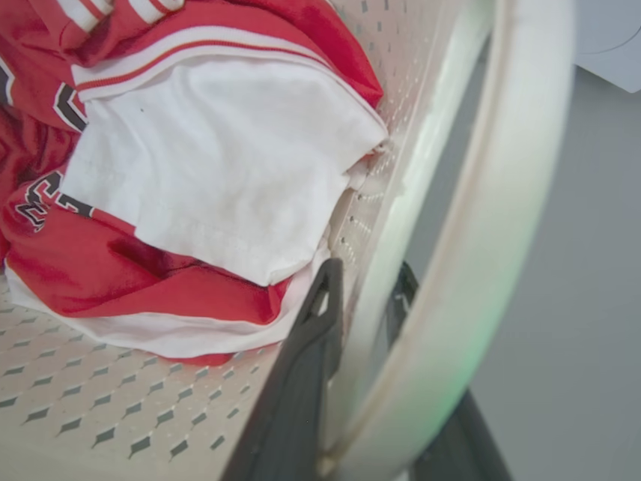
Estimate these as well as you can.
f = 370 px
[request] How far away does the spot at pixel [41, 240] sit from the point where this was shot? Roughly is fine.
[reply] roughly 21 cm
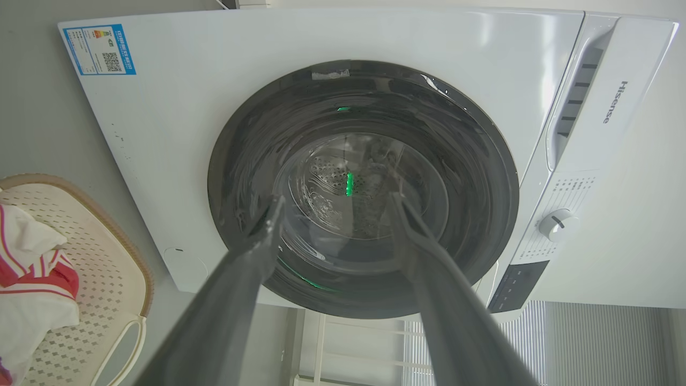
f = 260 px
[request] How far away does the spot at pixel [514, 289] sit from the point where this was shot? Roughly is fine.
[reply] roughly 56 cm
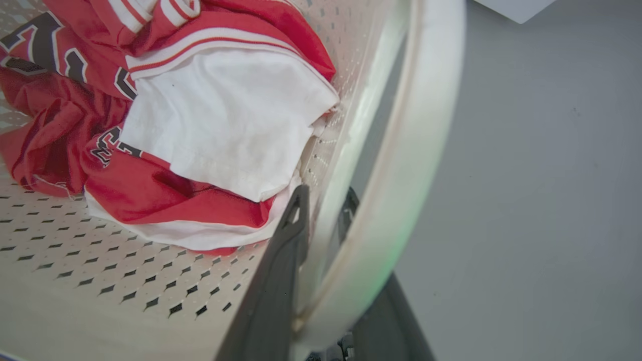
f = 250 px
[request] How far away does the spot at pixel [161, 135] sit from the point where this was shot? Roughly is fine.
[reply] roughly 19 cm
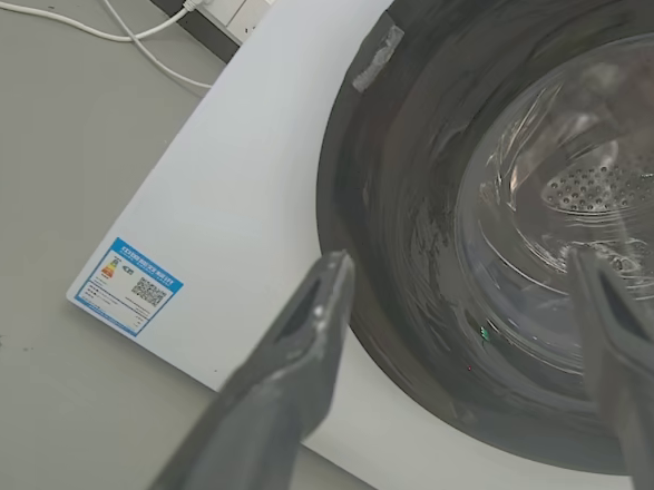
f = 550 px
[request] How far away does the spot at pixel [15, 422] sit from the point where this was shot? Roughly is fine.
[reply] roughly 56 cm
